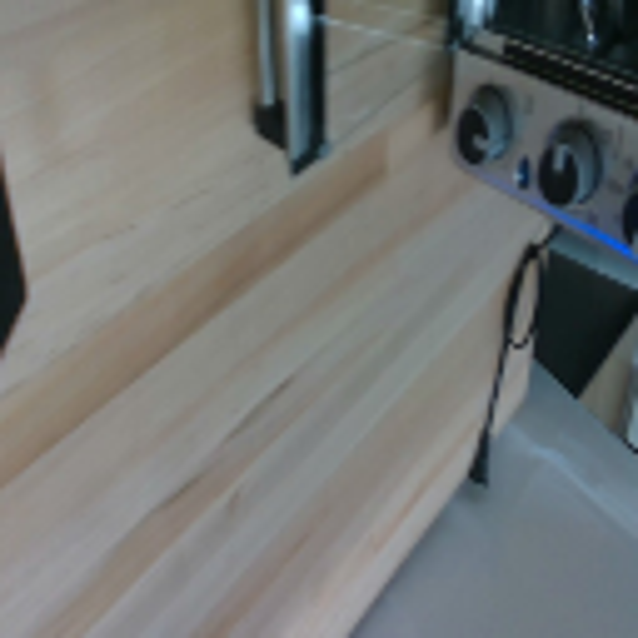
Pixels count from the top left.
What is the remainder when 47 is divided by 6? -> The remainder is 5.
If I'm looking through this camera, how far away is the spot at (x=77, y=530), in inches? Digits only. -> 14.4
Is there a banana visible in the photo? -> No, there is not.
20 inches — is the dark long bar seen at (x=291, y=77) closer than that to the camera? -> yes
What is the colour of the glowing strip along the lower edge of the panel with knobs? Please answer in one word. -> Blue
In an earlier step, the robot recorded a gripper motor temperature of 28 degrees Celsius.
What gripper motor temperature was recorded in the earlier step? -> 28 degrees Celsius
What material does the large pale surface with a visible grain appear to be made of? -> Light-coloured wood
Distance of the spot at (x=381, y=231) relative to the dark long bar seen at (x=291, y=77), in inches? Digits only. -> 7.1
